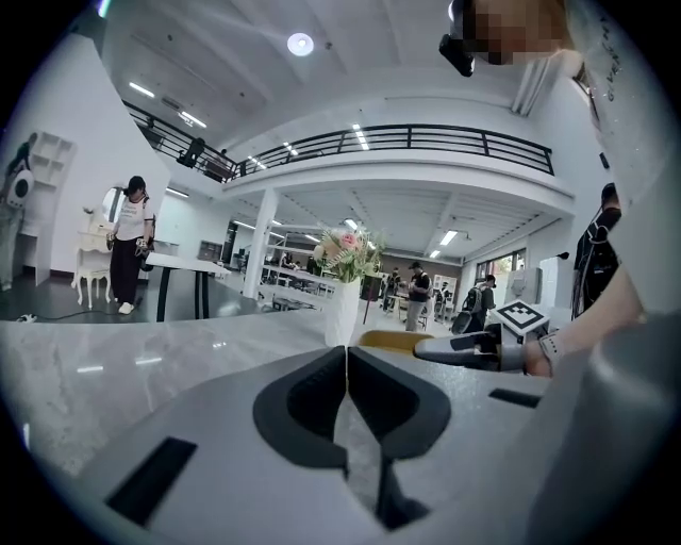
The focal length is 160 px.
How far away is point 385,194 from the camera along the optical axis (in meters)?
2.89

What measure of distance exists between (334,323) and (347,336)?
0.05 metres

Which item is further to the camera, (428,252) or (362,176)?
(428,252)

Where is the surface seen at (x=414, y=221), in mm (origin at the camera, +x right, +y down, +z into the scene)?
(1763, -1164, 3726)

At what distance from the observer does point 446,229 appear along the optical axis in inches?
140.38

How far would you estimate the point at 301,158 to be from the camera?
3.12m

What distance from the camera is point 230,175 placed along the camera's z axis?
3.98 m

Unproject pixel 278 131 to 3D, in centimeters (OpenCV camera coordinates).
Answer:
(-217.6, -458.3, 416.7)

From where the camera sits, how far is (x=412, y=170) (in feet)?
6.24

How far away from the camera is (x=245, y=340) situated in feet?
1.05

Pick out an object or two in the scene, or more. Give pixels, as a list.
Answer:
- container [395, 339]

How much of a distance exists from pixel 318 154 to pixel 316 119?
2.09m

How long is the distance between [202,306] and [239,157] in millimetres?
7595

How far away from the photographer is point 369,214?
13.064ft

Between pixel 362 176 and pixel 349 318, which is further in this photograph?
pixel 362 176

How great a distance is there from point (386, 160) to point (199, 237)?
5.97 metres

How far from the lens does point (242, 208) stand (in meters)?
4.77

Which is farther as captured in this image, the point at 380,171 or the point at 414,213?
the point at 414,213
